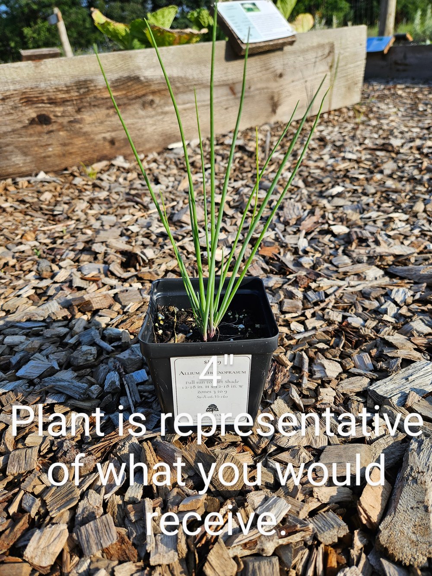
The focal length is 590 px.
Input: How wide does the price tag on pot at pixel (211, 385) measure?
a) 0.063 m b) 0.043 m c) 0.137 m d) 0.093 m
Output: a
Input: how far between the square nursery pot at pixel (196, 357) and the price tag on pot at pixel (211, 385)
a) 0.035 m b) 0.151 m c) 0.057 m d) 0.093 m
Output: a
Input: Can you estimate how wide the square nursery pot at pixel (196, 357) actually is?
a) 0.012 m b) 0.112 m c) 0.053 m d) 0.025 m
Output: b
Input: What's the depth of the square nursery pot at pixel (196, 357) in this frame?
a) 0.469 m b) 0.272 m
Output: a
